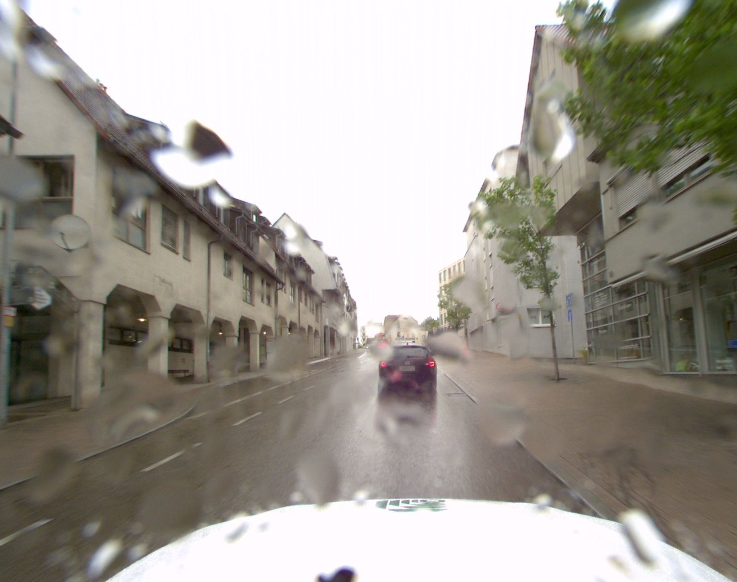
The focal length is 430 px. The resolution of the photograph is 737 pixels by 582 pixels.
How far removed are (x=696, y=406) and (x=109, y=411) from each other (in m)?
13.2

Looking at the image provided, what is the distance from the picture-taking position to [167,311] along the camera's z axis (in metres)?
16.0

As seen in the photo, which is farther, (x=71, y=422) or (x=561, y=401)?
(x=71, y=422)

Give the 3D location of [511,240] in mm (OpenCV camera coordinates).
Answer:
(4720, -1616, 14006)

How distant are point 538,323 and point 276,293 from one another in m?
18.1

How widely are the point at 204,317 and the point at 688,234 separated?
17234 mm

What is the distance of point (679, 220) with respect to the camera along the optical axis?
9.26m

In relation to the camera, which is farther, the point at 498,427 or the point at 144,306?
the point at 144,306

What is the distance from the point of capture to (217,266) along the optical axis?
2087cm

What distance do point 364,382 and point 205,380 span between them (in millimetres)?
7111

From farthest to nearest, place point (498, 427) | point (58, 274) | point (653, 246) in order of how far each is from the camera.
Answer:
point (58, 274)
point (653, 246)
point (498, 427)

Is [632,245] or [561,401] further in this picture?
[632,245]

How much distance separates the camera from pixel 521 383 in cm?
1251

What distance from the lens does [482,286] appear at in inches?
1604

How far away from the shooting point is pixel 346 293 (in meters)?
62.5

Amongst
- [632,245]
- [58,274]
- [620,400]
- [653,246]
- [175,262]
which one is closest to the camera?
[620,400]

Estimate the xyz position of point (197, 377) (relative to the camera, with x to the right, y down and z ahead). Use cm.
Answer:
(-856, 440, 2236)

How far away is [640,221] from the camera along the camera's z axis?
10833mm

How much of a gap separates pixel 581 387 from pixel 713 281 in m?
5.20

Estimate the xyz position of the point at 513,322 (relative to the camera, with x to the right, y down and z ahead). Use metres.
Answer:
(10.46, 2.25, 29.99)

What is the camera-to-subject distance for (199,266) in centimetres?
1893

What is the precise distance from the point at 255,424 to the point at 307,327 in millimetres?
32588

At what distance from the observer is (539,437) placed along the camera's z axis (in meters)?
5.95
